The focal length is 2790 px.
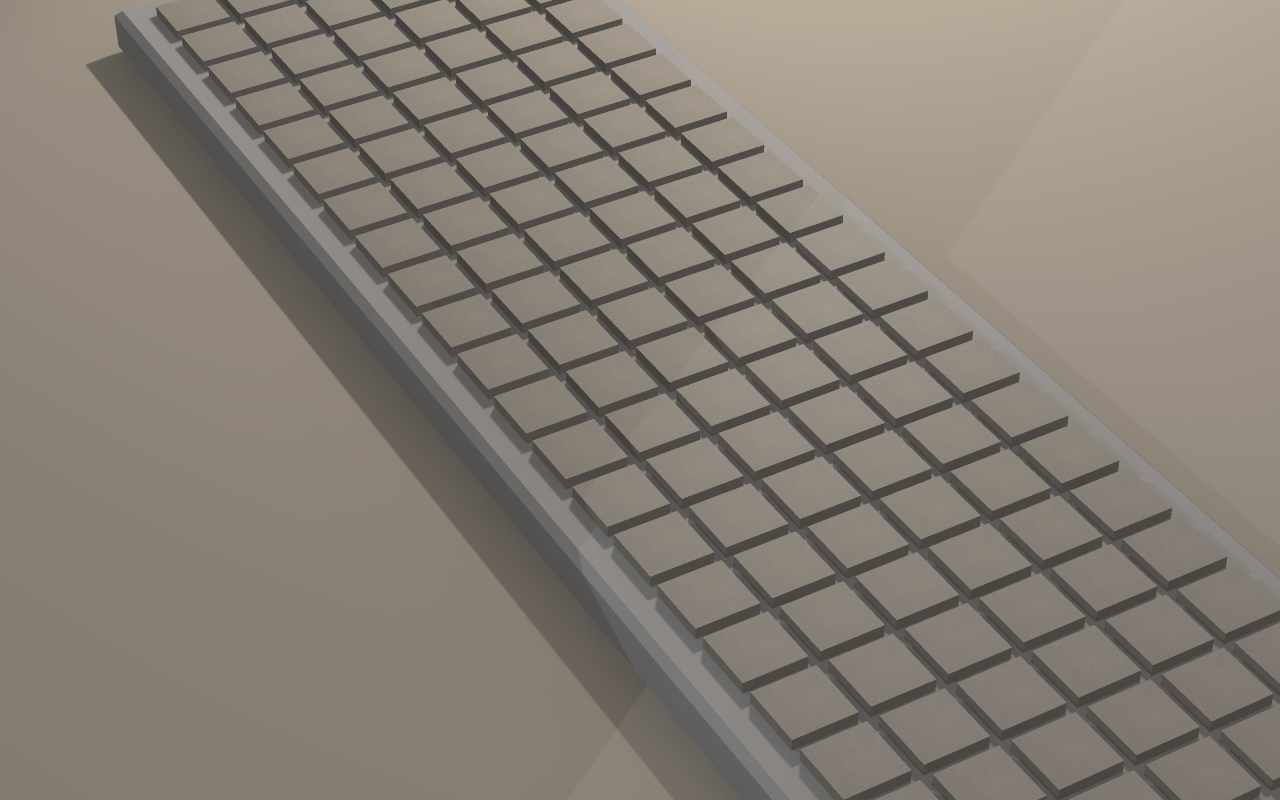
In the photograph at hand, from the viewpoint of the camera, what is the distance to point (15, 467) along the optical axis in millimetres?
656

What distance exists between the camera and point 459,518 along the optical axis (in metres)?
0.64

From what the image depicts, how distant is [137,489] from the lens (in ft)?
2.13

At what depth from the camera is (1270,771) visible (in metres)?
0.55

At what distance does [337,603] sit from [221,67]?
0.678 ft

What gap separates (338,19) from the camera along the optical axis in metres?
0.79

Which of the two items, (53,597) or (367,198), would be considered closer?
(53,597)

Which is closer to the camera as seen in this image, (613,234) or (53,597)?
(53,597)

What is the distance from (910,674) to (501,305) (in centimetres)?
15.9

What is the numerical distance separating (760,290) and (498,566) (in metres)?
0.10

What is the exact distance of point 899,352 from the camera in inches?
26.00

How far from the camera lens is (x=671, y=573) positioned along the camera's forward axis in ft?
1.97

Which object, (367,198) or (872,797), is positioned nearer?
(872,797)

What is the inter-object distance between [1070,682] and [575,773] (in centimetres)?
10.3

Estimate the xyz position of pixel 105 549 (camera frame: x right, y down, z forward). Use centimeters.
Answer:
(-12.1, 3.4, 63.2)

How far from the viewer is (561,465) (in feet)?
2.06

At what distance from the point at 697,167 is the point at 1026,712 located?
0.21 meters

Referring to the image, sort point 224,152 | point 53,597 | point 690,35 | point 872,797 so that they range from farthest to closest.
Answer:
point 690,35, point 224,152, point 53,597, point 872,797

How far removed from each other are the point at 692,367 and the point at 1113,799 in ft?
0.53

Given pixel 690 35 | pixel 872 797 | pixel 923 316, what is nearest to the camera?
pixel 872 797

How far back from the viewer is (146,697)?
1.949 feet

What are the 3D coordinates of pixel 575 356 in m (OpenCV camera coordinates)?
(-0.015, -0.010, 0.660)

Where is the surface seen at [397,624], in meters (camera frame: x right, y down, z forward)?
(-0.053, 0.049, 0.612)
